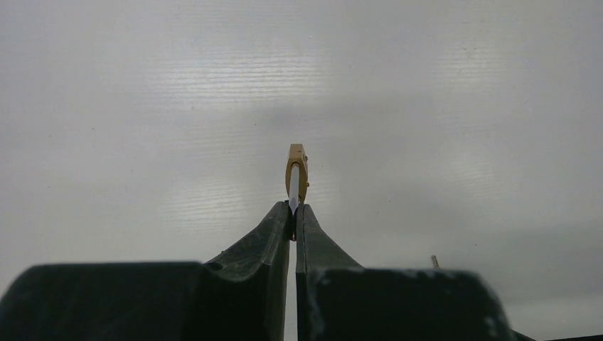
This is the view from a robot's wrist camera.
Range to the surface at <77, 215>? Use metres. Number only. 0.307
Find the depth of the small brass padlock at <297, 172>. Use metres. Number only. 0.172
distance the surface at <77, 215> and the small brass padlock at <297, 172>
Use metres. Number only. 0.265
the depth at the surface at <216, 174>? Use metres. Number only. 0.309
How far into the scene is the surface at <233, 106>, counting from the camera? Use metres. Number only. 0.295
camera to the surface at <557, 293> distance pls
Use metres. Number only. 0.377
